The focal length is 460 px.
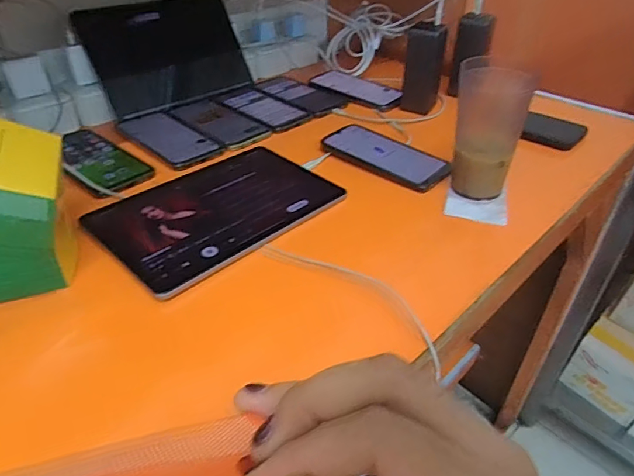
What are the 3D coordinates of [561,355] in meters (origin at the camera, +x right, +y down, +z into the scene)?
(0.583, 0.279, 1.056)

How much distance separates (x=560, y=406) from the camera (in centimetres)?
109.9

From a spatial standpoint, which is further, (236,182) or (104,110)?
(104,110)

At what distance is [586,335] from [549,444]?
0.31 metres

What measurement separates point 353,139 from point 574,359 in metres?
0.82

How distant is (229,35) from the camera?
2.626 feet

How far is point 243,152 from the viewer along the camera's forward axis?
626mm

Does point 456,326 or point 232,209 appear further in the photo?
point 232,209

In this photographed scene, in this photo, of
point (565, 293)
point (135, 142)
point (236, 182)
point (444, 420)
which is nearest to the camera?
point (444, 420)

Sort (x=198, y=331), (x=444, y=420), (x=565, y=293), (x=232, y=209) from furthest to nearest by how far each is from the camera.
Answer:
(x=565, y=293), (x=232, y=209), (x=198, y=331), (x=444, y=420)

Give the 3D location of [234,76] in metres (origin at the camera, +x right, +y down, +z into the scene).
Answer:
(-0.144, -0.284, 0.813)

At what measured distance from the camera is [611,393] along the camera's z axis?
1012mm

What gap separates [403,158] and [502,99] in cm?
15.4

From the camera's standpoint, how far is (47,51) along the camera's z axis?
647 mm

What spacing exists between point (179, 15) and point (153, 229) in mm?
438

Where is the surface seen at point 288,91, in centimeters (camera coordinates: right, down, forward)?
(-4.7, -24.9, 77.8)

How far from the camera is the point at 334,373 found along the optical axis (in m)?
0.14

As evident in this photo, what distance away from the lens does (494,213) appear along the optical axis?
511 millimetres

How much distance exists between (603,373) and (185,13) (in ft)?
3.70

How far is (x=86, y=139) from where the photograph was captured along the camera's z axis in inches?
24.93

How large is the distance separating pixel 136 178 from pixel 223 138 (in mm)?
140

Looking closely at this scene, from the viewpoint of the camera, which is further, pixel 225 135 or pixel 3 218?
pixel 225 135

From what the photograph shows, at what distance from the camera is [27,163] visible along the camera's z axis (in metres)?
0.39
